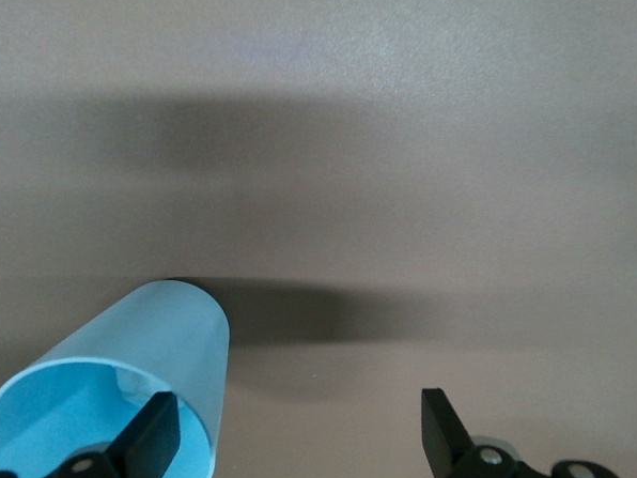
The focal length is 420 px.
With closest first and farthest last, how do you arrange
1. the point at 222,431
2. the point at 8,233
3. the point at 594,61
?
1. the point at 594,61
2. the point at 8,233
3. the point at 222,431

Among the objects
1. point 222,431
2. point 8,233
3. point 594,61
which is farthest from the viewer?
point 222,431

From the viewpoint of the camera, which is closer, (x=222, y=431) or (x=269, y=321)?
(x=269, y=321)

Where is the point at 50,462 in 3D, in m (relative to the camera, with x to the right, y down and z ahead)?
(-0.106, 0.088, 0.164)

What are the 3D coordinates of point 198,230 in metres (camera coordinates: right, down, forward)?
(-0.058, -0.004, 0.201)

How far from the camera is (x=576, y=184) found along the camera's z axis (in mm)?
193

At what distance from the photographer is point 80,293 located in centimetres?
21.2

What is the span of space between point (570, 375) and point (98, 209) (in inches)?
10.49

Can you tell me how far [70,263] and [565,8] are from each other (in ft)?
0.833

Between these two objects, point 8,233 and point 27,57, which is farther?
point 8,233

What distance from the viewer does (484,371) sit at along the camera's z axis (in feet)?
0.749

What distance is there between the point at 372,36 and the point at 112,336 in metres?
0.156

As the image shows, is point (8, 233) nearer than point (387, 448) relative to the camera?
Yes

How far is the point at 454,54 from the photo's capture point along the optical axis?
0.574 feet

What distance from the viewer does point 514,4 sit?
16.9 centimetres

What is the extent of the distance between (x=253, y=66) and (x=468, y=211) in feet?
0.388

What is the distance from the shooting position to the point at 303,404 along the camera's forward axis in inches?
9.29

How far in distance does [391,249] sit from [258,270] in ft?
0.221

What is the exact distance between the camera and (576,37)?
0.566 ft

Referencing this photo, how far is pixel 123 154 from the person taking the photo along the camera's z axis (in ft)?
0.622

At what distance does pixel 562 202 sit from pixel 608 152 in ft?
0.097

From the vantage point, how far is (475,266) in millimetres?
208

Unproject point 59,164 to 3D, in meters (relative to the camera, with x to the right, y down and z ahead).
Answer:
(-0.118, -0.034, 0.191)
